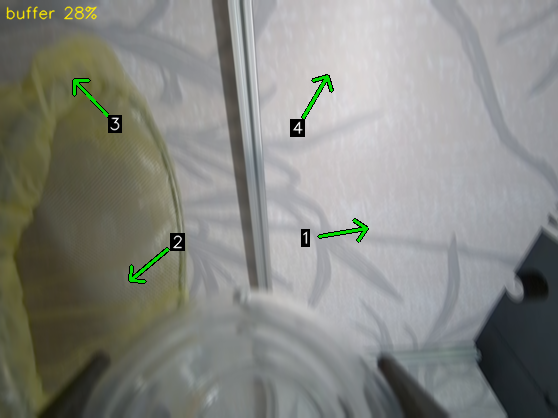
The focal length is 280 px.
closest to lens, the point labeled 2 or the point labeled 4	The point labeled 2.
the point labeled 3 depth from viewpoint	16 cm.
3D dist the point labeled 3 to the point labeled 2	23 cm.
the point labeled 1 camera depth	59 cm.
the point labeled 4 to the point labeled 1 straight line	29 cm.
